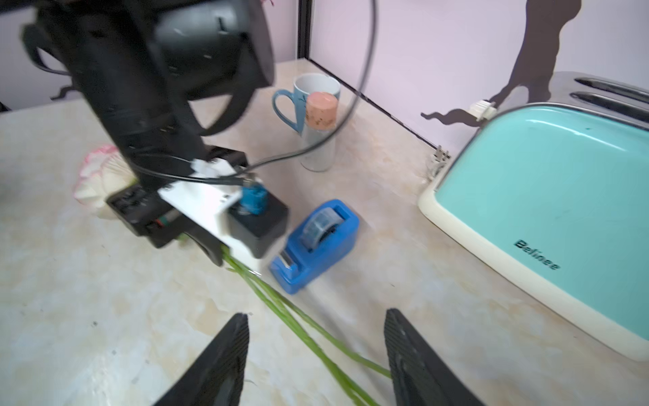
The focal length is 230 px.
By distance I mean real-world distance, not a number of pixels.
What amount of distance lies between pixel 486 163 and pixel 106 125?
35.8 centimetres

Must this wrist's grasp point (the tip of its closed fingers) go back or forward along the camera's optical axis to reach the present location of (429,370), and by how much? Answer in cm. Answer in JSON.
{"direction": "back", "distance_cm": 3.2}

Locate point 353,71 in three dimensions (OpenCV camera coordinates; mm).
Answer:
(104, -326, 642)

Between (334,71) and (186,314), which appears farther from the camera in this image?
(334,71)

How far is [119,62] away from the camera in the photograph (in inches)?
5.45

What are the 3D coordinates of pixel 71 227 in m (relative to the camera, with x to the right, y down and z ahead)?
(-0.326, 0.039, 0.302)

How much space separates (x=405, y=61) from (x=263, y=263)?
54.5 centimetres

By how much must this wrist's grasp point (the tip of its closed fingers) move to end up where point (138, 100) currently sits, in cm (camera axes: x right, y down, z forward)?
(-11.8, -10.9, 5.5)

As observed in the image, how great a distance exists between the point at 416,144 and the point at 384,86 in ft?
0.605

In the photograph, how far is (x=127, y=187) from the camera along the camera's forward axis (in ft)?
0.621

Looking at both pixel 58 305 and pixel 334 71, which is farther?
pixel 334 71

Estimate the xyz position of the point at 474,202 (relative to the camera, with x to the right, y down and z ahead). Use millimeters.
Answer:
(204, 8, 292)

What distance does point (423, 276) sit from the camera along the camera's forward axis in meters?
0.301

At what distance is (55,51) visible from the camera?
0.129 meters

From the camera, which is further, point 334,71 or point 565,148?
point 334,71

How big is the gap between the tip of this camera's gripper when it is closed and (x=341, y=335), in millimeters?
182

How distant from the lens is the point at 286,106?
546mm

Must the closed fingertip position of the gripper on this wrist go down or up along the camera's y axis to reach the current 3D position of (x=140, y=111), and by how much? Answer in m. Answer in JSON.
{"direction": "up", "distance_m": 0.103}

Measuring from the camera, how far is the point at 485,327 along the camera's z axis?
268mm

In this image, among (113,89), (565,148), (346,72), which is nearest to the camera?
(113,89)

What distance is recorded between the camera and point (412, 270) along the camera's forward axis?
12.00 inches

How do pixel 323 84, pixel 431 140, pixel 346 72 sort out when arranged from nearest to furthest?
pixel 323 84 < pixel 431 140 < pixel 346 72

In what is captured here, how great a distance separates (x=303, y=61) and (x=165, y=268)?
26.71 inches

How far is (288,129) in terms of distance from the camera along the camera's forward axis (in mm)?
485

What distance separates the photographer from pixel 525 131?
22.8 centimetres

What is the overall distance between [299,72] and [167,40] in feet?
2.016

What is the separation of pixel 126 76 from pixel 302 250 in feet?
0.693
